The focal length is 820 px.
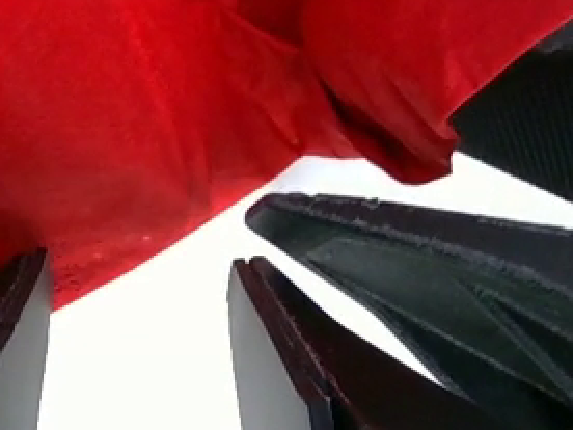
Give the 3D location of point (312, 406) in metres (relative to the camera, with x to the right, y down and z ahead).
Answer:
(0.002, 0.019, 0.084)

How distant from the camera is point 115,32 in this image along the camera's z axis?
0.126m

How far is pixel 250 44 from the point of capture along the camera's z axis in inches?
5.88

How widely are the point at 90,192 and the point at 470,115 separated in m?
0.072

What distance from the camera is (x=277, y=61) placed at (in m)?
0.152

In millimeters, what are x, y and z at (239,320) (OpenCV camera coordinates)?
(-8, 18, 141)

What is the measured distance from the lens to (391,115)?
147 mm

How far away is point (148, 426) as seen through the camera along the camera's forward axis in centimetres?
19.2

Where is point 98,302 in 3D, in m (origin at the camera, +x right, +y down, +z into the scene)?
(-0.039, 0.018, 0.167)

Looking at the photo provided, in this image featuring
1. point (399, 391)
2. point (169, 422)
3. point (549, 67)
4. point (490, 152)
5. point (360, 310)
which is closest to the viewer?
point (399, 391)

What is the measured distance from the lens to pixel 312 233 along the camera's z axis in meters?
0.137

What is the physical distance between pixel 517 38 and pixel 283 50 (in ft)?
0.142

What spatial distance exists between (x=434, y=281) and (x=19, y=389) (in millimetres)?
64

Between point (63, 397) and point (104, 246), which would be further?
point (63, 397)

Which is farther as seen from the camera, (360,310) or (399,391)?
(360,310)

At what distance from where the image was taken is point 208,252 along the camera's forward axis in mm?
178

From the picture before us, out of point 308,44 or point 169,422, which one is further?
point 169,422

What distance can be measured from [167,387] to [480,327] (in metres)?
0.084

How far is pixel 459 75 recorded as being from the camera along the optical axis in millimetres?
130

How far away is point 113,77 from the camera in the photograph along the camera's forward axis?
0.419 ft

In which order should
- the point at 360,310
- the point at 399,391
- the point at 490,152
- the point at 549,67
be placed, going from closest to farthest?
the point at 399,391 < the point at 549,67 < the point at 490,152 < the point at 360,310

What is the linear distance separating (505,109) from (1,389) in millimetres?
101
